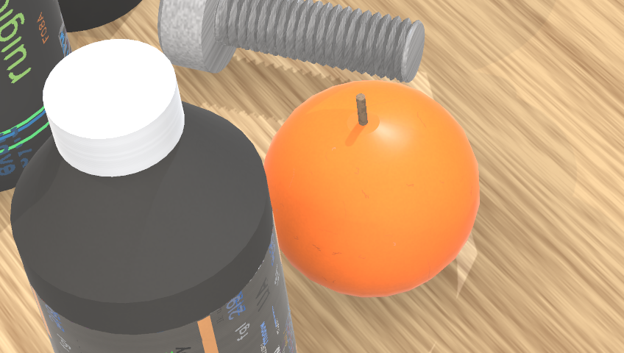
Order the spot at (455, 188) and the bottle at (147, 217) by distance to the camera: which is closest?
Answer: the bottle at (147, 217)
Checking: how far is the bolt at (289, 35) from my camera right now? I need it in mm.
Answer: 555 mm
Let me know the depth of the spot at (8, 233). I need it in mm.
Answer: 545 mm
The spot at (566, 101) — depth? I need it in mm.
Answer: 558 mm
Which of these two is further from the camera: the spot at (469, 64), the spot at (255, 273)?
Answer: the spot at (469, 64)
